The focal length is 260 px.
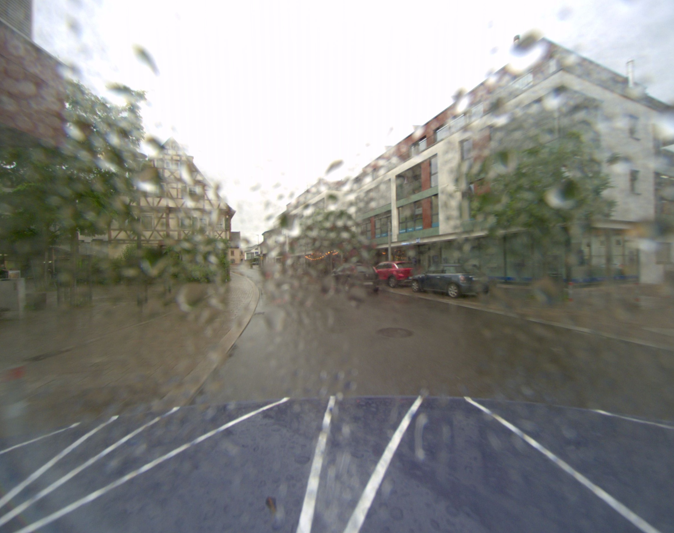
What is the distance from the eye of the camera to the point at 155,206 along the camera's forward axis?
23.7 m

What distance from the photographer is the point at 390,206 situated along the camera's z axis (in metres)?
23.8

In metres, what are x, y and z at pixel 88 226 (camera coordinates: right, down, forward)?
(-14.21, -2.30, 14.72)

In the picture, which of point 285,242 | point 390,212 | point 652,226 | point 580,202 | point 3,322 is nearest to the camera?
point 3,322

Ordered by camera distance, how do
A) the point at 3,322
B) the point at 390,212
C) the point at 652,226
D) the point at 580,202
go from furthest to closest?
the point at 390,212, the point at 652,226, the point at 580,202, the point at 3,322

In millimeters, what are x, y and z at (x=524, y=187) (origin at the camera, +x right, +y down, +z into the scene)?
(6657, -2797, 9340)

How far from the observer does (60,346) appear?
5332 mm

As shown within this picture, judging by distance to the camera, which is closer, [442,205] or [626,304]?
[626,304]

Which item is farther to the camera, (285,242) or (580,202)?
(285,242)

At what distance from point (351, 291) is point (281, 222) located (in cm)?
3550

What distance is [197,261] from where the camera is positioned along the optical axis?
71.0 feet

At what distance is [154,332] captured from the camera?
6332 millimetres

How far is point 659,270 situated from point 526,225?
13693mm

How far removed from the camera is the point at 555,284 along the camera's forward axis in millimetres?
10407

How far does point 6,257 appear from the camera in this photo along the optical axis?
33766 millimetres

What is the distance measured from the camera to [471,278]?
33.9ft

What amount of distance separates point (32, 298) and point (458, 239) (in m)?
20.4

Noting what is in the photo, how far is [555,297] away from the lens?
1027 cm

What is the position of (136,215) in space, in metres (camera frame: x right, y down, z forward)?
(-6.24, -1.59, 8.05)

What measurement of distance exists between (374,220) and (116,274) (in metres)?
21.8

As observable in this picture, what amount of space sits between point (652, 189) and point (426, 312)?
17.2 meters

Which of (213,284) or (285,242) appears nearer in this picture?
(213,284)

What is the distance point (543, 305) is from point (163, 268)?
22.5 meters
